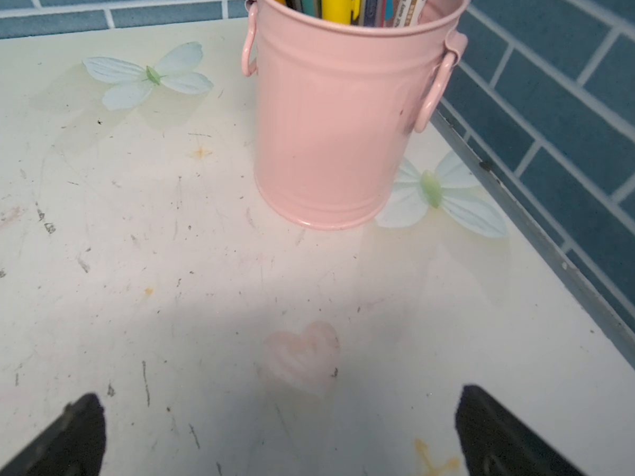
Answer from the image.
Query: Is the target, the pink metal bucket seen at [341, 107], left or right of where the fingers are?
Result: right
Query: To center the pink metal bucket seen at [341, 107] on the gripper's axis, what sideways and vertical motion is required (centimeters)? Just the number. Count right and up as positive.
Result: [2.9, 5.2]
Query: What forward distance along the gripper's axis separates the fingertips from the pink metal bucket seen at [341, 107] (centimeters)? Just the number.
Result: 9.6
